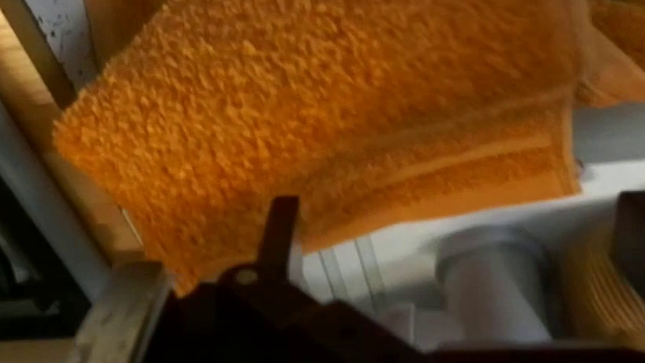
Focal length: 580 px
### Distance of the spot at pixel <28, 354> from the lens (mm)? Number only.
360

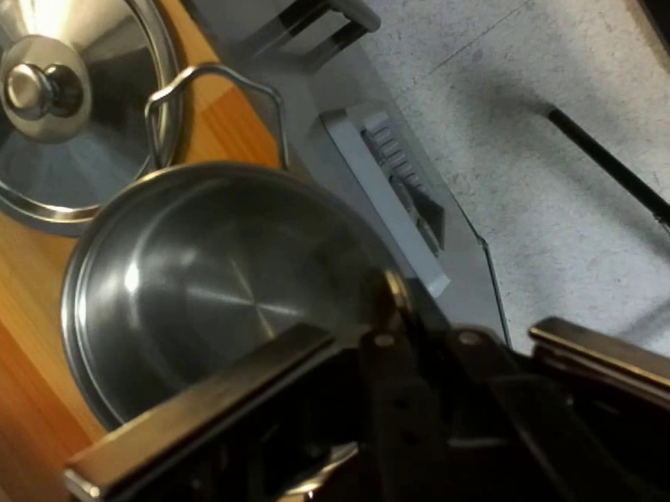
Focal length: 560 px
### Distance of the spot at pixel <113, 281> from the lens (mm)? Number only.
176

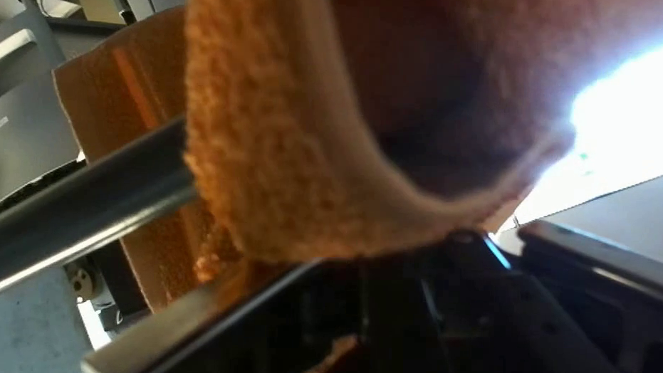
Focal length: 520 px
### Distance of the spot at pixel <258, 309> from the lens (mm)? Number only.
98

